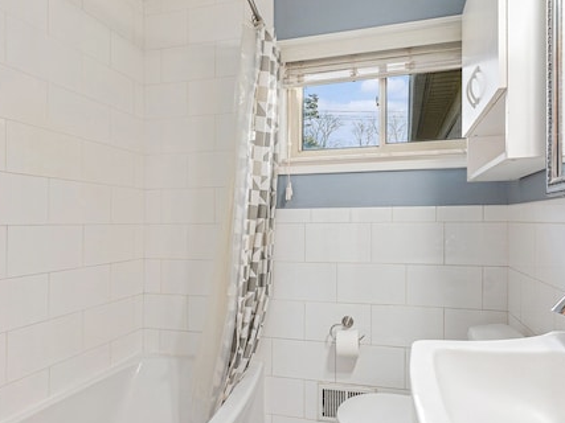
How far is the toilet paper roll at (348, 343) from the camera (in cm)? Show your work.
Endpoints: (348, 328), (348, 357)
Real size ≈ 13.5 cm
Size in pixels = 357 - 328 = 29 px
Focal length ≈ 370 px
Depth = focal length * real size / size in pixels = 370 * 13.5 / 29 = 172.2 cm
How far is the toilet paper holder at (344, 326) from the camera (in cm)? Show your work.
Endpoints: (327, 335), (365, 335)
Real size ≈ 18.8 cm
Size in pixels = 365 - 327 = 38 px
Depth = focal length * real size / size in pixels = 370 * 18.8 / 38 = 183.1 cm
